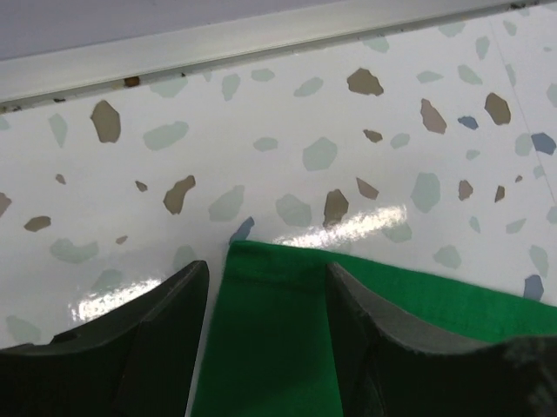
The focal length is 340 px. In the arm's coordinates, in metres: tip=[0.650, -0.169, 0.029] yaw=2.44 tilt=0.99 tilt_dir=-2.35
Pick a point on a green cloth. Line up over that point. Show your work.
Green cloth: pixel (267, 367)
Going straight down, the gripper lands at: (264, 267)
Gap right in the image ≈ 0.002 m
Gap up in the image ≈ -0.044 m
Image right, in the arm's axes = (cos(yaw), sin(yaw)) = (cos(2.44), sin(2.44)) = (-0.764, 0.645)
Image up, in the arm's axes = (-sin(yaw), cos(yaw)) = (-0.645, -0.764)
Move = gap right · image right + gap up · image up = 0.002 · (-0.764, 0.645) + (-0.044) · (-0.645, -0.764) = (0.027, 0.035) m
Target = tip + move = (0.650, -0.169) + (0.027, 0.035) = (0.677, -0.134) m
Length of the move = √(0.027² + 0.035²) = 0.044 m
Already lined up (within 0.02 m)? 0.044 ≥ 0.02, so no
